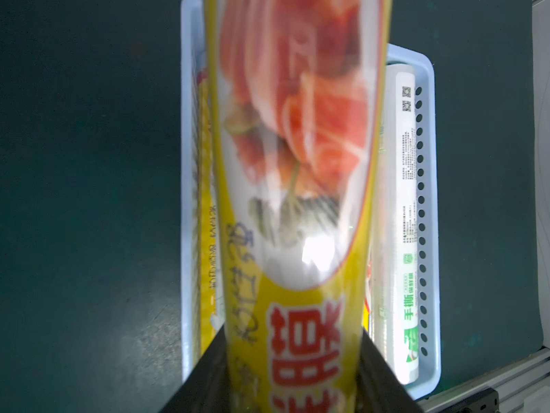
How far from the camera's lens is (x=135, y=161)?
0.231 m

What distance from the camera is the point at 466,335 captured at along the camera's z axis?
0.380 metres

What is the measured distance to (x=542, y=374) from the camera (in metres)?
0.443

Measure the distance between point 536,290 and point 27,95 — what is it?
0.826 meters

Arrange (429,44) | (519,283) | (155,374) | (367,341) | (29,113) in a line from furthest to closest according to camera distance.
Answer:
(519,283)
(429,44)
(155,374)
(29,113)
(367,341)

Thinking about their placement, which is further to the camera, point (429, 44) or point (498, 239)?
point (498, 239)

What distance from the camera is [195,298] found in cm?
18.0

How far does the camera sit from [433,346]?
24.8cm

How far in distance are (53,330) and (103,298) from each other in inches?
1.60

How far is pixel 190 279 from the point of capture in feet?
0.564

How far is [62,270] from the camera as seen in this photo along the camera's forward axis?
0.217 m

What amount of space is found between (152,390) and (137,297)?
8.7cm

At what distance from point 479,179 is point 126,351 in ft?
1.826

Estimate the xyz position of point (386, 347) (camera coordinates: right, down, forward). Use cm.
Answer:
(11.4, 13.4, 23.2)

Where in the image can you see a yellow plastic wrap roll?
(295,179)

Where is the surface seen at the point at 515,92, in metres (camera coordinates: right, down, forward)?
(0.481, -0.213, 0.421)

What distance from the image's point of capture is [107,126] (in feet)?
0.735

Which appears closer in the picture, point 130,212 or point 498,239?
point 130,212
